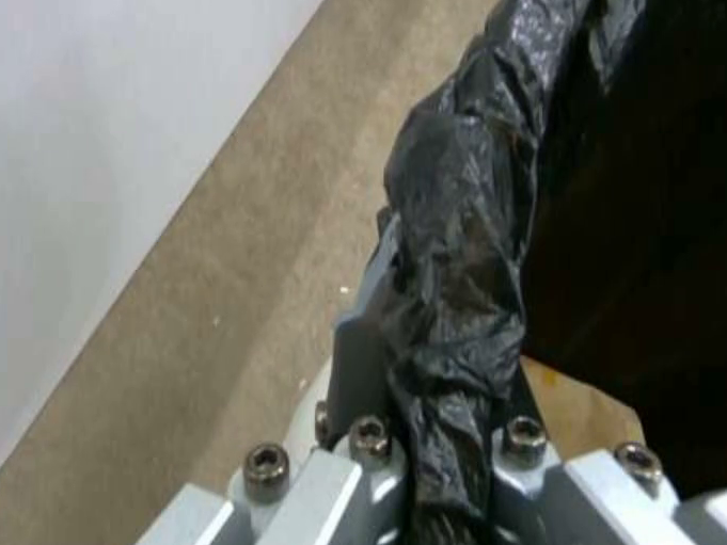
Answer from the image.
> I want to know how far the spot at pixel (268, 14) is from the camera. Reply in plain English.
Along the camera's viewing axis, the spot at pixel (268, 14) is 661 millimetres out.
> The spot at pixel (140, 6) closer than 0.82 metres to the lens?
Yes.
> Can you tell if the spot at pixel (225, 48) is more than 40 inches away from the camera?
No.
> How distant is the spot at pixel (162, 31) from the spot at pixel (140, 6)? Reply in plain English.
Taking depth into account, the spot at pixel (140, 6) and the spot at pixel (162, 31) are 43 millimetres apart.
